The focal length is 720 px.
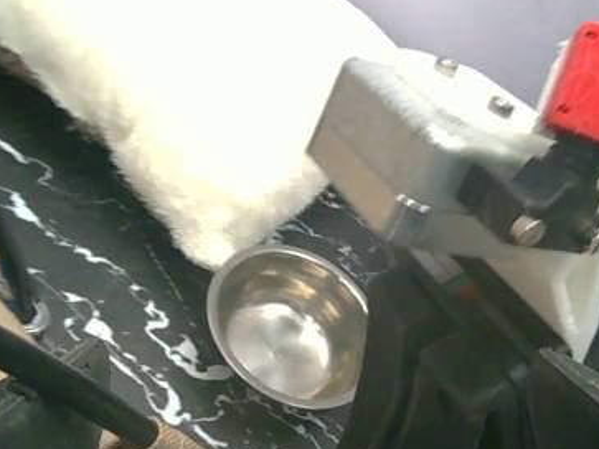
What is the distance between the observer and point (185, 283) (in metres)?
0.54

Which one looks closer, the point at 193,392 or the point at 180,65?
the point at 193,392

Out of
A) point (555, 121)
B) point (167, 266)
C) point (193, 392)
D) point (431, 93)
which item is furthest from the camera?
point (167, 266)

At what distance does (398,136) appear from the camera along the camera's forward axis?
5.36 inches

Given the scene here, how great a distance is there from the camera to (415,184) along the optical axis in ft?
0.43

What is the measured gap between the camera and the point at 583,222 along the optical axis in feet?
0.42

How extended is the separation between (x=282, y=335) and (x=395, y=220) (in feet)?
1.36

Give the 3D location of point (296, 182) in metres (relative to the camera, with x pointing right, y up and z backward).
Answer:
(-0.002, 0.032, -0.558)

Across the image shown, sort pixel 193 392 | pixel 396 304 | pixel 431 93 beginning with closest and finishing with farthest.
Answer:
pixel 431 93 → pixel 396 304 → pixel 193 392

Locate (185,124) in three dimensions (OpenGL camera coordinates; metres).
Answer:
(-0.080, 0.070, -0.522)

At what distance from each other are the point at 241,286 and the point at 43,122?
0.21m

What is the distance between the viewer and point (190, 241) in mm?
510

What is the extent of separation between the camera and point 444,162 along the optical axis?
12.8cm

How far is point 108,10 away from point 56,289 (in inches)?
8.22

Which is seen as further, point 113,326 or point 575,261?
point 113,326

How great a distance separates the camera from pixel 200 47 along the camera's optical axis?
1.880 ft

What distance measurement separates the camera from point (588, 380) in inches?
4.65

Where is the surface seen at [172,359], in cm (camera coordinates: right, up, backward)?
(-8.8, -9.4, -49.6)

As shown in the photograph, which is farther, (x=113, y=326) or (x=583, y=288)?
(x=113, y=326)

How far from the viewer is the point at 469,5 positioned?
0.72 metres

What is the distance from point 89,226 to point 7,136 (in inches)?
3.91

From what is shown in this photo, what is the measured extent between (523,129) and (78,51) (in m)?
0.45

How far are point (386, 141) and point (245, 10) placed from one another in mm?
530
